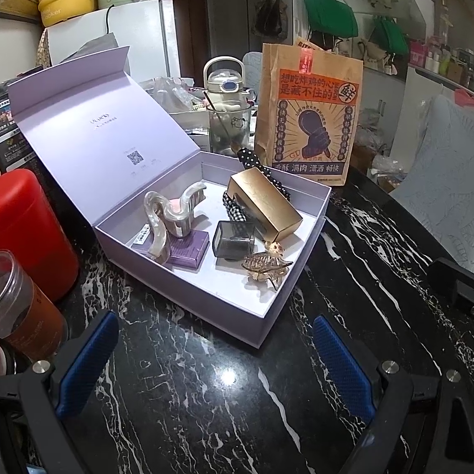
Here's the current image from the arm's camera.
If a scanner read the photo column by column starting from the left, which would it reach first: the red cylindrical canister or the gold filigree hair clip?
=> the red cylindrical canister
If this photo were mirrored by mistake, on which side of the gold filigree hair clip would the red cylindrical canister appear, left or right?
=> right
